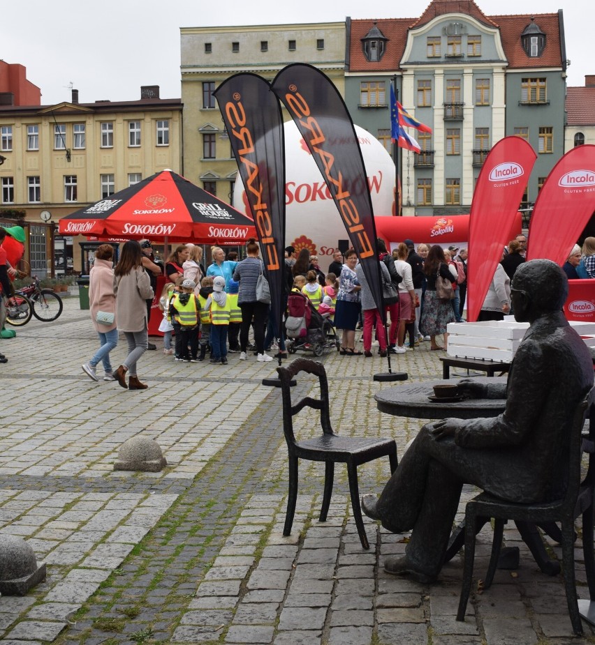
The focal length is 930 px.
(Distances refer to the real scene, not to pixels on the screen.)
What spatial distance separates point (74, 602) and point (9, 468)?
122 inches

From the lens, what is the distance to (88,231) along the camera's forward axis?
56.1 feet

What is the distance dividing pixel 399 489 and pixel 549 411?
0.93m

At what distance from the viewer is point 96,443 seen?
8.16 meters

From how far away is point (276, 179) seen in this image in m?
11.3

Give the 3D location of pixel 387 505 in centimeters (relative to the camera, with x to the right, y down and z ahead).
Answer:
(44, 89, 452)

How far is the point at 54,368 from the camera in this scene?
1367 cm

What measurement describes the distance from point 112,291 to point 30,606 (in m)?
8.09

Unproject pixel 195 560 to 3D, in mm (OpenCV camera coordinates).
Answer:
(-552, 1288, 5000)

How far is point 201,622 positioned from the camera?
4109 mm

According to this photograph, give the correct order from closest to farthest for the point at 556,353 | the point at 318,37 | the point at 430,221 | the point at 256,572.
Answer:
the point at 556,353
the point at 256,572
the point at 430,221
the point at 318,37

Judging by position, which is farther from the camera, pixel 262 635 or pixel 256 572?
pixel 256 572

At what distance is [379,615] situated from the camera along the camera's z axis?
4.11 metres

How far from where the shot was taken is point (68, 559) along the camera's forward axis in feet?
16.4

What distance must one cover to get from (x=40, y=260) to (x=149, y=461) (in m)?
30.2

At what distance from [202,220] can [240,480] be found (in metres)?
11.0

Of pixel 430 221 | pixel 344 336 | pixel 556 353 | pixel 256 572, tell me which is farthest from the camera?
pixel 430 221

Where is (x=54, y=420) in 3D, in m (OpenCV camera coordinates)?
(-2.44, 0.99, 9.31)

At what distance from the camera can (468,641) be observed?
12.5 ft

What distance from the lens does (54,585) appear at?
4.59 meters

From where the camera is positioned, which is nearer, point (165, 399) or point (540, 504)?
point (540, 504)

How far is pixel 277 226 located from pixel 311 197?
14.1m

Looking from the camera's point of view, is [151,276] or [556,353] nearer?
[556,353]
